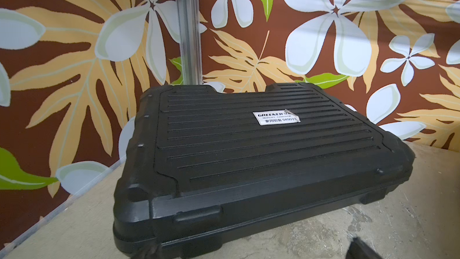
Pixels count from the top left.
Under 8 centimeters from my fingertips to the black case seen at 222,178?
no

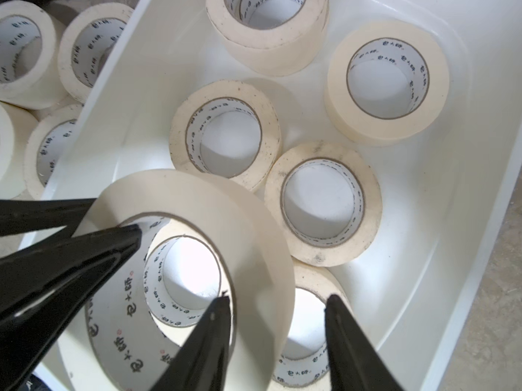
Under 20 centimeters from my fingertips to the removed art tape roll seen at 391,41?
no

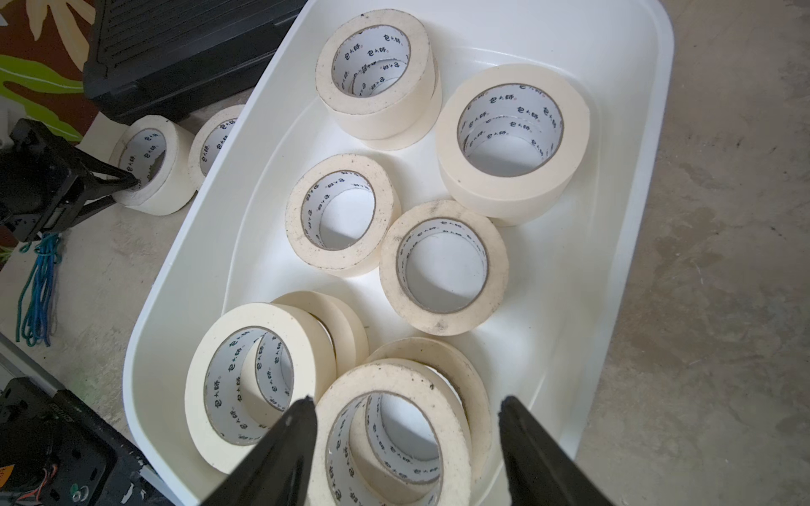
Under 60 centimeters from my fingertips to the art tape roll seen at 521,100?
yes

